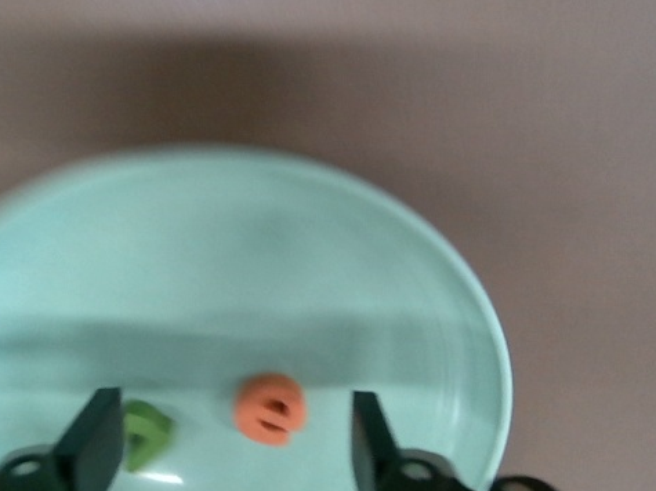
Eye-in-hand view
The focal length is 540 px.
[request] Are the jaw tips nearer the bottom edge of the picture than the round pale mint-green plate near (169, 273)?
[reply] yes
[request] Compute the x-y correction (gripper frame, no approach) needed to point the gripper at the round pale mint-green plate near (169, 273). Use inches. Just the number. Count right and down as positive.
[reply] -0.9, -1.6
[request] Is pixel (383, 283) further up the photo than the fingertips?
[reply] yes
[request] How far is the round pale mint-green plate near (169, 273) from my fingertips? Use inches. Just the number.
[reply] 2.0
